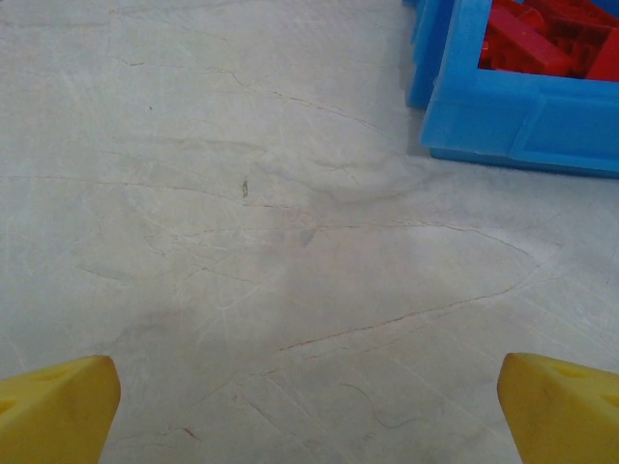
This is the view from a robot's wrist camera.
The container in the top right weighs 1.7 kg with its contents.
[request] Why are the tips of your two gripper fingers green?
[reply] They aren't green; they're yellow
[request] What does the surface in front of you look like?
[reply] A greyish, marble-like surface with thin veins
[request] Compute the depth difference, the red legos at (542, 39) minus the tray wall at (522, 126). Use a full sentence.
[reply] The front-to-back separation from the tray wall at (522, 126) back to the red legos at (542, 39) is 51 mm.
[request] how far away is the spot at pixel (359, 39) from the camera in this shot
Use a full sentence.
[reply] Relative to the camera, the spot at pixel (359, 39) sits at a depth of 276 mm.
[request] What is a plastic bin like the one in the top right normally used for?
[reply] Holding or storing small items
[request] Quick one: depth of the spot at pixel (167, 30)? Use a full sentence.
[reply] The camera is separated from the spot at pixel (167, 30) by 277 mm.
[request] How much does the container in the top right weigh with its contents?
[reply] 1.7 kg
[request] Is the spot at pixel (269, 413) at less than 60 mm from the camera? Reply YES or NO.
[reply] NO
